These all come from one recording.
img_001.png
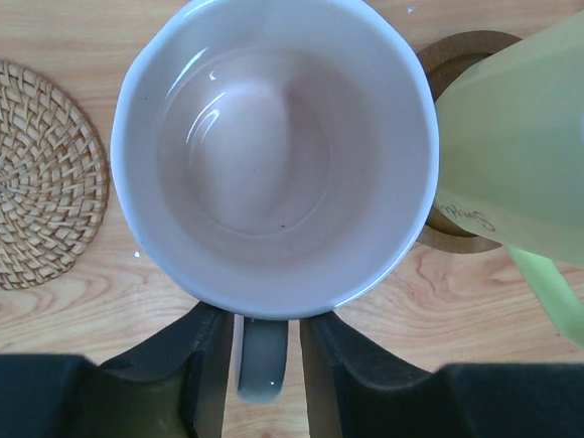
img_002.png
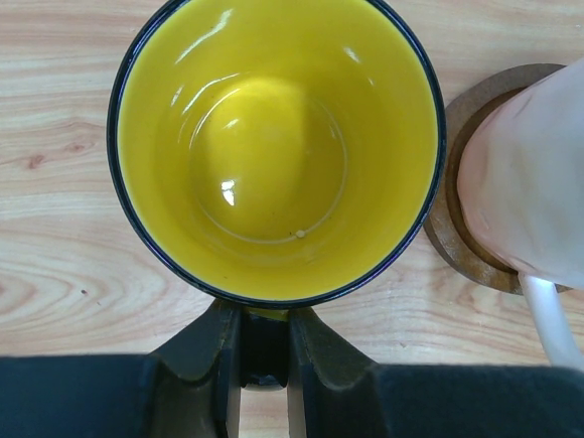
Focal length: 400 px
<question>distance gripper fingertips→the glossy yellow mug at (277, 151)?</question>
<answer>Roughly 5.3 centimetres</answer>
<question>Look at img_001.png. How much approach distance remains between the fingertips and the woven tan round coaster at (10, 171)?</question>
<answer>Roughly 5.9 centimetres</answer>
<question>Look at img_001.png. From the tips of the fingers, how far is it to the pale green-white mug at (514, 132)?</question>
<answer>Roughly 9.5 centimetres</answer>
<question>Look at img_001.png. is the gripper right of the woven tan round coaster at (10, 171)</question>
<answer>Yes</answer>
